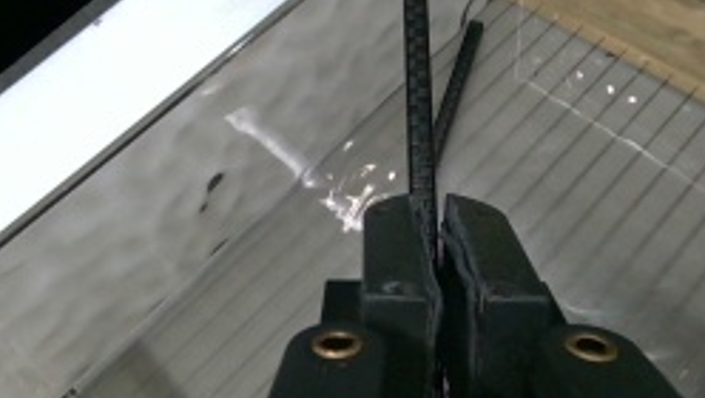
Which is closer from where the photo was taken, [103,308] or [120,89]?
[103,308]

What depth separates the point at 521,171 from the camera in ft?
0.735

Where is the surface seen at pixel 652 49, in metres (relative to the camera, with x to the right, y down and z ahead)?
(0.116, -0.058, 0.236)

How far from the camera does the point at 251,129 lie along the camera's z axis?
202mm

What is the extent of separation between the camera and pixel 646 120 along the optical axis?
0.738 feet

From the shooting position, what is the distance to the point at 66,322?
0.629 ft

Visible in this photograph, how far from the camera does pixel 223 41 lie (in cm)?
28.4

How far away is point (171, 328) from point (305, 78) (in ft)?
0.326

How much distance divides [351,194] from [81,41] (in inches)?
6.46

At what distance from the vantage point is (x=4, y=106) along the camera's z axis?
28.6 cm

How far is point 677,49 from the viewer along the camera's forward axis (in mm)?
230

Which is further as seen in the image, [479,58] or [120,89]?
[120,89]

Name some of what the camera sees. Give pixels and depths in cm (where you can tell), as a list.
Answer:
- smoky translucent plastic bin (117, 228): 18.4 cm
- black chopstick (416, 41)

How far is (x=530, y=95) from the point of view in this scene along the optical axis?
0.238m

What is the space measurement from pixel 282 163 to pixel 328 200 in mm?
22

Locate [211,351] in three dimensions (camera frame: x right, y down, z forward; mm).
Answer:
(-48, 52, 213)

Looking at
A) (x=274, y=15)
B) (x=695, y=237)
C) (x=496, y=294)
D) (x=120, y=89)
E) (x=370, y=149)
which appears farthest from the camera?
(x=120, y=89)

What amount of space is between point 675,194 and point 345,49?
0.407 feet
